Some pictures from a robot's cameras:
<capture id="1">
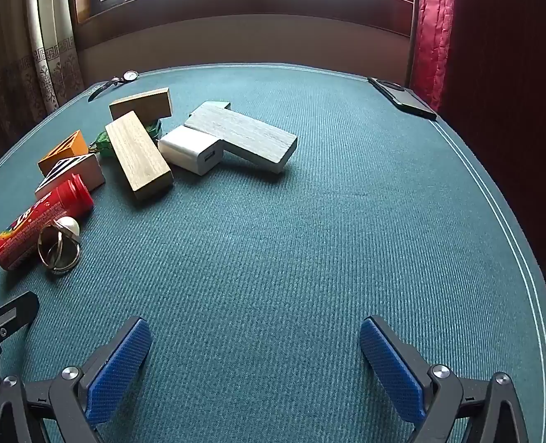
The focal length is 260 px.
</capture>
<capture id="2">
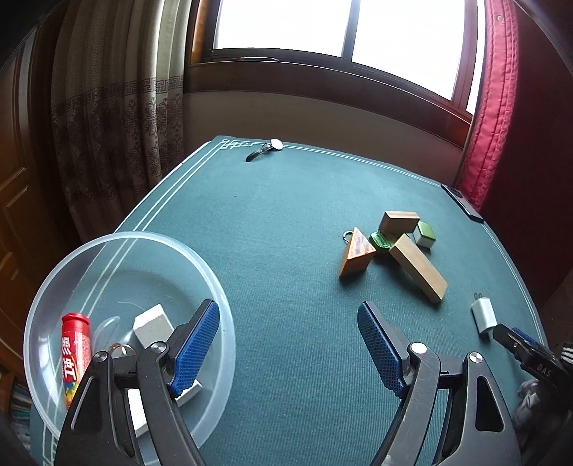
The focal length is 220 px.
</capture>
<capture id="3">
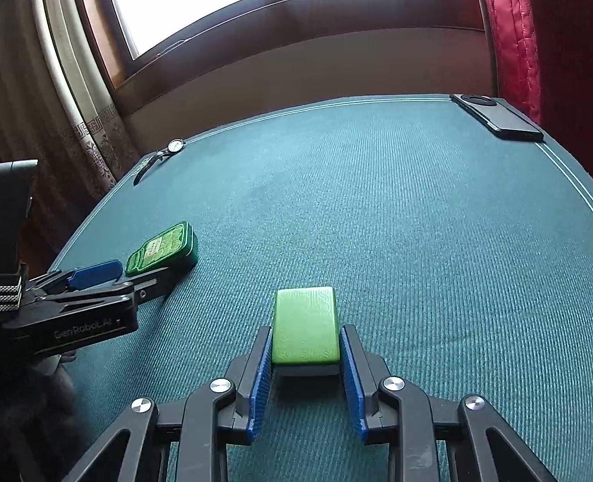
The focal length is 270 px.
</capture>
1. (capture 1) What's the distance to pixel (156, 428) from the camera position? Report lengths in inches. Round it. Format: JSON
{"answer_in": 3}
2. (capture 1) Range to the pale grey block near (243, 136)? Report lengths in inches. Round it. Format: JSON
{"answer_in": 7}
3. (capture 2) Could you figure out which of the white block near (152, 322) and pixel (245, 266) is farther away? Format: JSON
{"answer": "pixel (245, 266)"}
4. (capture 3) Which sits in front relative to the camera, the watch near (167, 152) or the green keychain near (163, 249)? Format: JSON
{"answer": "green keychain"}
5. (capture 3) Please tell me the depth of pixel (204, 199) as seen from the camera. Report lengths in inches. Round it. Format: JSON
{"answer_in": 11}
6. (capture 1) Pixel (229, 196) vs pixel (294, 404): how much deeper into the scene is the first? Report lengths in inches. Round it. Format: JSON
{"answer_in": 3}
